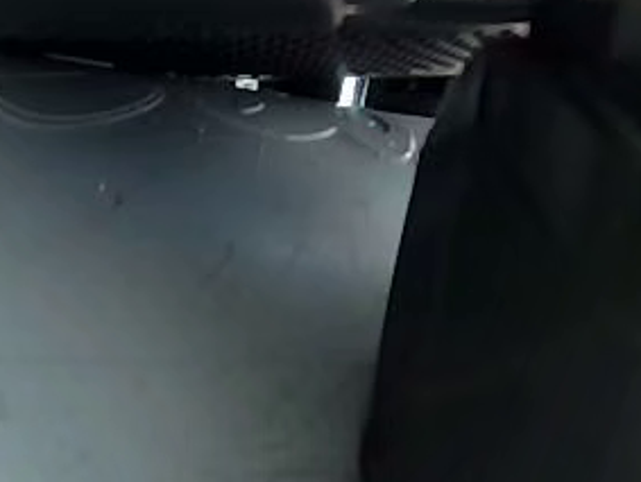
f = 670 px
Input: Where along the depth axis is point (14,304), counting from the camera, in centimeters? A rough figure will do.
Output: Around 6 cm.
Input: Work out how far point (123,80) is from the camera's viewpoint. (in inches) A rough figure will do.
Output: Around 3 in.
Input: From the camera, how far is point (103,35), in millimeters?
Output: Around 63 mm.
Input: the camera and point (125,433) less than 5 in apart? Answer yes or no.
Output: Yes.
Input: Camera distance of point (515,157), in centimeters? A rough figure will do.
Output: Around 5 cm.
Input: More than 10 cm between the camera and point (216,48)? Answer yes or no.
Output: No.
